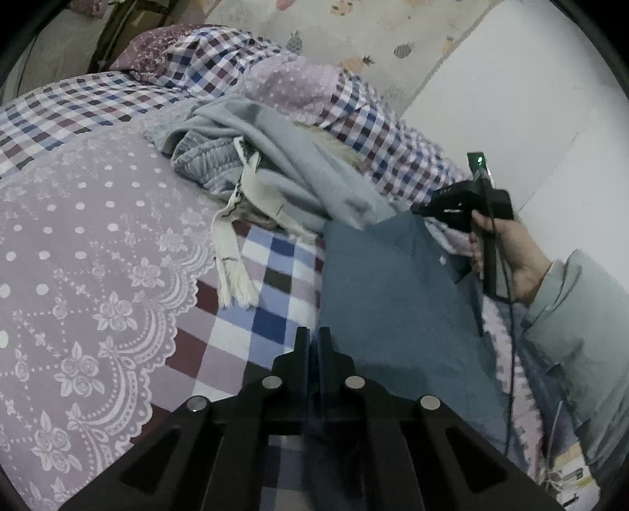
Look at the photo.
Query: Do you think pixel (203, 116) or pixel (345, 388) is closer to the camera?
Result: Pixel (345, 388)
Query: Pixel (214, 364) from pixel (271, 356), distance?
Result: 39 mm
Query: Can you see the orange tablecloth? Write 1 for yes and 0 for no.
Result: 0
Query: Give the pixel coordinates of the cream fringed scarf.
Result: (232, 252)
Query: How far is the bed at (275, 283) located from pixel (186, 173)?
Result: 158 mm
